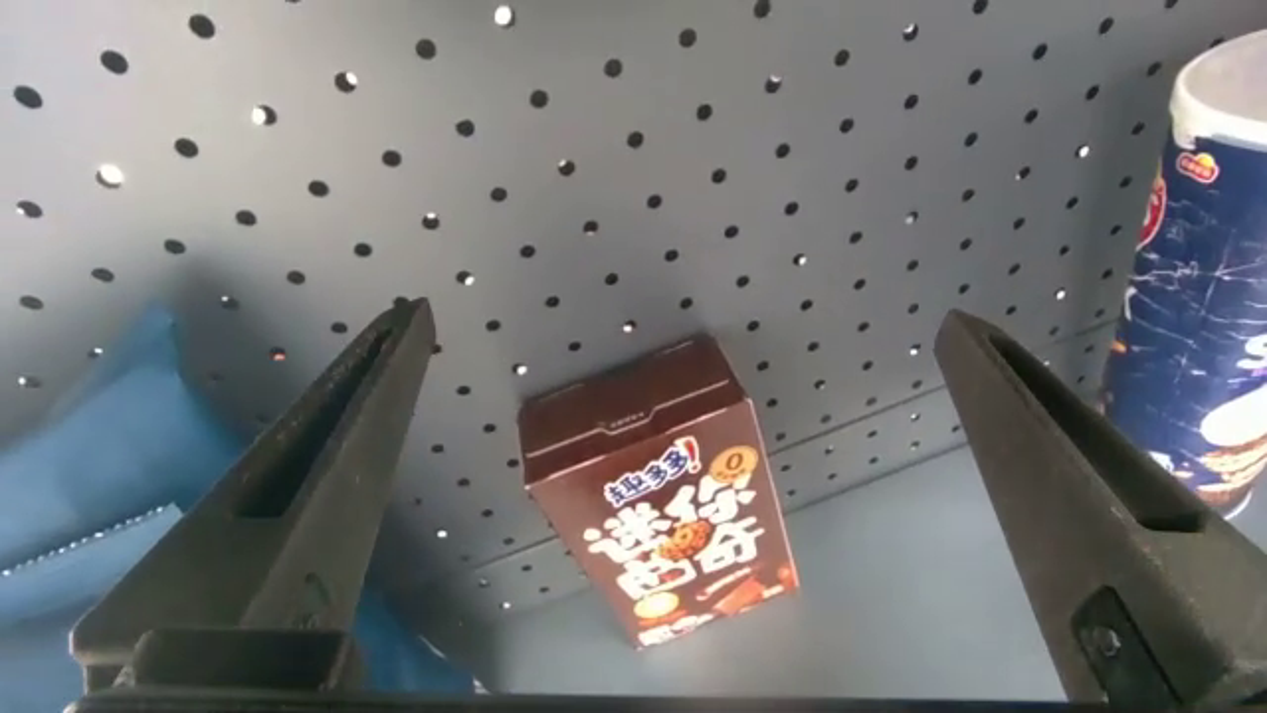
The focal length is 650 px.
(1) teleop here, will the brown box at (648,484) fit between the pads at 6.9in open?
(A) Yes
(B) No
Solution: (A) Yes
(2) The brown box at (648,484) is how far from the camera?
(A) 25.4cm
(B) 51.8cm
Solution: (A) 25.4cm
